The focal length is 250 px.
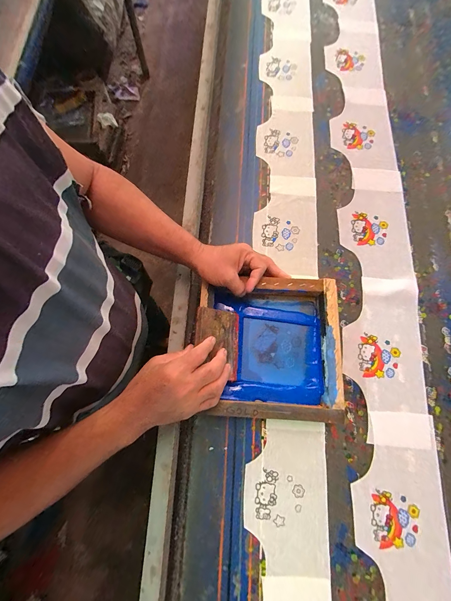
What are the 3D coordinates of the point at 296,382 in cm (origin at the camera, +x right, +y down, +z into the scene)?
(13.1, 15.1, 45.3)

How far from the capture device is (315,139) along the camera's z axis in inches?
23.62

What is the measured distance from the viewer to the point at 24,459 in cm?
30.7

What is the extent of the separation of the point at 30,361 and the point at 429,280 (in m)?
0.69

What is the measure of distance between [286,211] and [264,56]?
1.545 feet

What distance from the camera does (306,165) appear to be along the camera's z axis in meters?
0.58

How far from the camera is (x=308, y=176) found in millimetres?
569

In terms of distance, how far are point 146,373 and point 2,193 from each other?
10.05 inches

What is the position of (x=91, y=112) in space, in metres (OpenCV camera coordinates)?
(-0.774, -1.087, 1.424)

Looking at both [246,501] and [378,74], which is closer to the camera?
[246,501]

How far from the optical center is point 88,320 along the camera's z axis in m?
0.33

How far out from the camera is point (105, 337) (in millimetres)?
358

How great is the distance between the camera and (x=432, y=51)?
68.4 cm

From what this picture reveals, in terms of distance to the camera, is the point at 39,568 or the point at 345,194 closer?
the point at 345,194

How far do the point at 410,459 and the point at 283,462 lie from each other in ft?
0.73

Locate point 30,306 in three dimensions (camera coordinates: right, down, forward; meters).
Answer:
(-0.203, 0.007, 0.256)

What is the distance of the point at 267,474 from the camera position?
0.42 meters

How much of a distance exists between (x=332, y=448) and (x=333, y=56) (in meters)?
0.96

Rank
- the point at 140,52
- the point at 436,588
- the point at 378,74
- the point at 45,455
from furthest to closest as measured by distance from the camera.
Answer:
the point at 140,52 → the point at 378,74 → the point at 436,588 → the point at 45,455

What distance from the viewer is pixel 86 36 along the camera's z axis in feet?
4.70

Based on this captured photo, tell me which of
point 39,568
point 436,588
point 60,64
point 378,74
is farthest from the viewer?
point 60,64

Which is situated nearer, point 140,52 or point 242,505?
point 242,505

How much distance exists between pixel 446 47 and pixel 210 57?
0.66 meters
